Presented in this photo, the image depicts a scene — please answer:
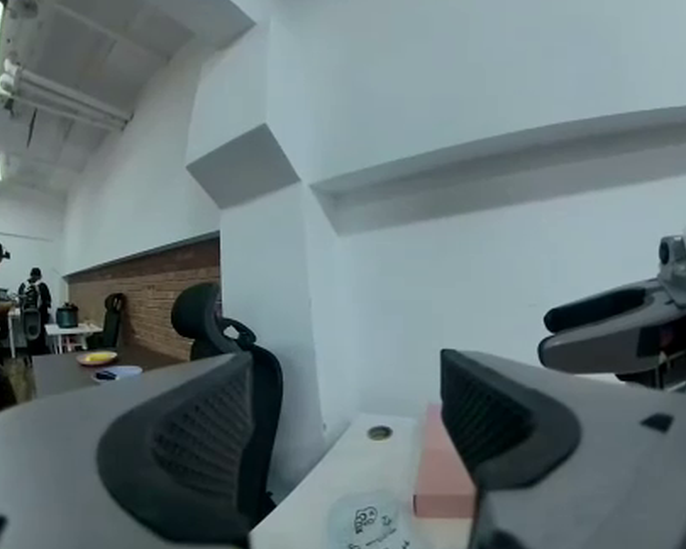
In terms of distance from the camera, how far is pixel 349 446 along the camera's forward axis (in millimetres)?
605

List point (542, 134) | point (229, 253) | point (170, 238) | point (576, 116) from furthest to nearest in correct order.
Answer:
1. point (170, 238)
2. point (229, 253)
3. point (542, 134)
4. point (576, 116)

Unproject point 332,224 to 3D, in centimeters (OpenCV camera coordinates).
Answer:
(-3.6, -17.3, 87.3)

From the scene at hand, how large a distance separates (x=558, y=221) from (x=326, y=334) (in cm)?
75.0

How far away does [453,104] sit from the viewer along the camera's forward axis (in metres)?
0.539

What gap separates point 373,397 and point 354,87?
40.41 inches

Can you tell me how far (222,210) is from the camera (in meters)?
0.933

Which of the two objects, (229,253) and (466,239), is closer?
(466,239)

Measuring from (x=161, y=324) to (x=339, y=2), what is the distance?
2.155m

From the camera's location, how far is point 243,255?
87.0cm

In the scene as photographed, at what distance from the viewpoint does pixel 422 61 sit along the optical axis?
22.23 inches

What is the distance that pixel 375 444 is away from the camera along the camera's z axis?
1.971ft

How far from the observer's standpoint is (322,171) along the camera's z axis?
728mm

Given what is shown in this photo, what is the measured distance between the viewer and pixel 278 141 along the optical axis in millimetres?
653

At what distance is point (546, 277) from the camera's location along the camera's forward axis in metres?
0.602

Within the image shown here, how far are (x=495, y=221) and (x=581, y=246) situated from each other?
10.25 inches

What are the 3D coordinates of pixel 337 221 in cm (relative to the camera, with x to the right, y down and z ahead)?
(-1.9, -18.9, 89.4)

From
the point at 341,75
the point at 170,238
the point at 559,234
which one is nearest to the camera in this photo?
the point at 559,234

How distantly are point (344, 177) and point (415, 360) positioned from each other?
23.90 inches

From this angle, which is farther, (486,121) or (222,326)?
(222,326)

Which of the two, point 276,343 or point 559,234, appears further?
point 276,343

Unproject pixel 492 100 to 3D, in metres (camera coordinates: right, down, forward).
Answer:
(0.381, -0.426, 0.493)

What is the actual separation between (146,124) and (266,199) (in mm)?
1906
